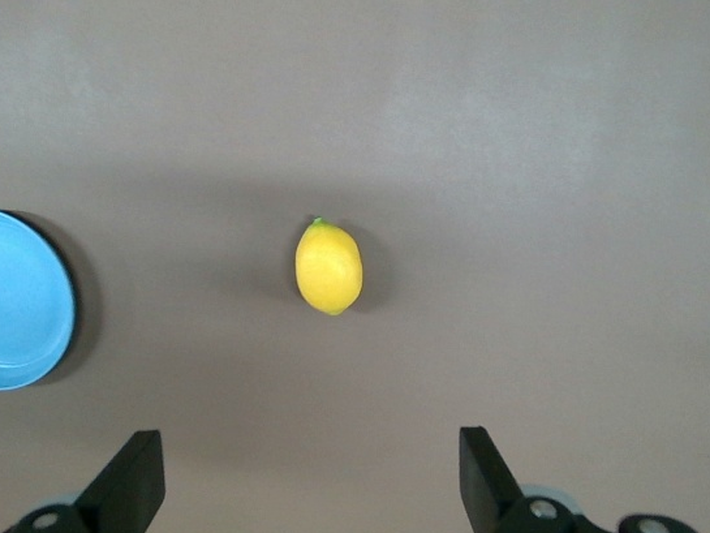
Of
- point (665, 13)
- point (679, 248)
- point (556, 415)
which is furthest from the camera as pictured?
point (556, 415)

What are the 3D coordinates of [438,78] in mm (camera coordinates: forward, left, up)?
(458, -76, 172)

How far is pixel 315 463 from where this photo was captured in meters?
0.545

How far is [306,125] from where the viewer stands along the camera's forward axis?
0.478 meters

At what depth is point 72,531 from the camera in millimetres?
100

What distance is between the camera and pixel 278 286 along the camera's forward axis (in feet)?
1.677

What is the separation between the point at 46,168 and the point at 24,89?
0.265ft

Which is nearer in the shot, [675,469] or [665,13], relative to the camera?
[665,13]

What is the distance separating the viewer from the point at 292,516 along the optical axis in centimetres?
55.9

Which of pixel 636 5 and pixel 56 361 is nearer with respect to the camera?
pixel 636 5

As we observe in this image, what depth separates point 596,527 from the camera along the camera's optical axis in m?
0.110

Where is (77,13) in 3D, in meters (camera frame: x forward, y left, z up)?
(0.473, 0.270, 0.246)

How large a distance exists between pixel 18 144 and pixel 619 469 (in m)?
0.697

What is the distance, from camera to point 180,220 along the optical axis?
1.661 ft

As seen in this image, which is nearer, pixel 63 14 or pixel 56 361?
pixel 63 14

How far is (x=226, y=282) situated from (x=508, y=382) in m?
0.303

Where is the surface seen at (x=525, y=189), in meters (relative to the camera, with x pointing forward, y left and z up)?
(0.471, -0.159, 0.072)

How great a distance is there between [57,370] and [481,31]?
1.837 feet

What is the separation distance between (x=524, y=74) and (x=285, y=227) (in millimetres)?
264

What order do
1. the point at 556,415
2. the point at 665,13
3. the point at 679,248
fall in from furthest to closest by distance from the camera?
the point at 556,415, the point at 679,248, the point at 665,13

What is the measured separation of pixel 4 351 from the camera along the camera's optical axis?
1.787ft

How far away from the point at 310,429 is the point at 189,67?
0.386m

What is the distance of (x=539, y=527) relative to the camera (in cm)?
10.0
